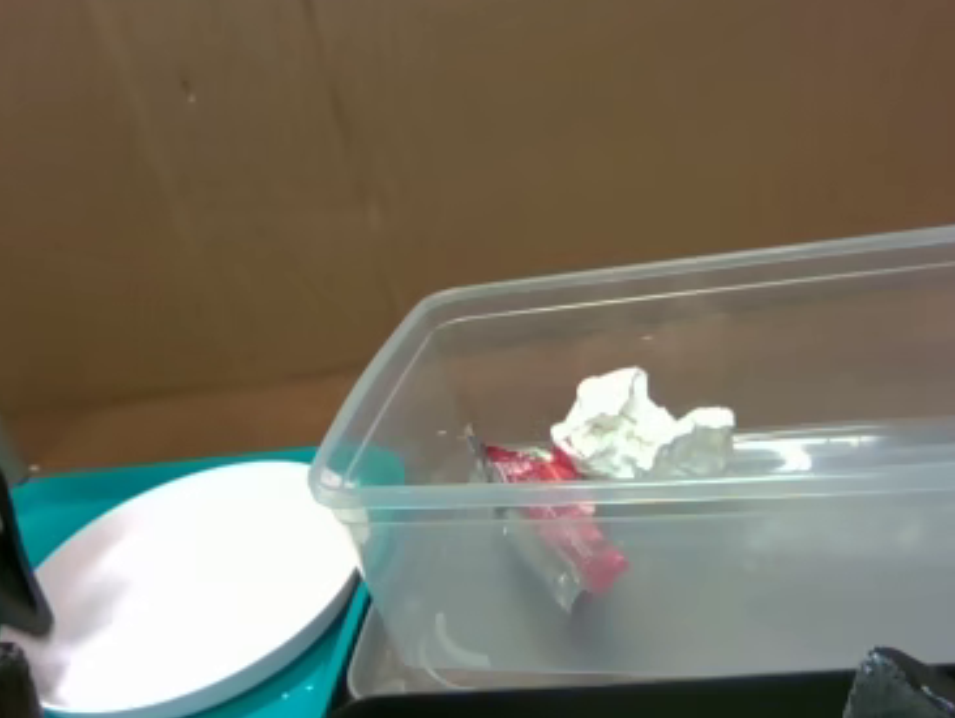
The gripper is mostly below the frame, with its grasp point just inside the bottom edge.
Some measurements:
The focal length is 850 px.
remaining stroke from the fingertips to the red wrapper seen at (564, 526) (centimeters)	16
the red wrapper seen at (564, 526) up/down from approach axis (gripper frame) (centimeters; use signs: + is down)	9
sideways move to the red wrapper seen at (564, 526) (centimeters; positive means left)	-4
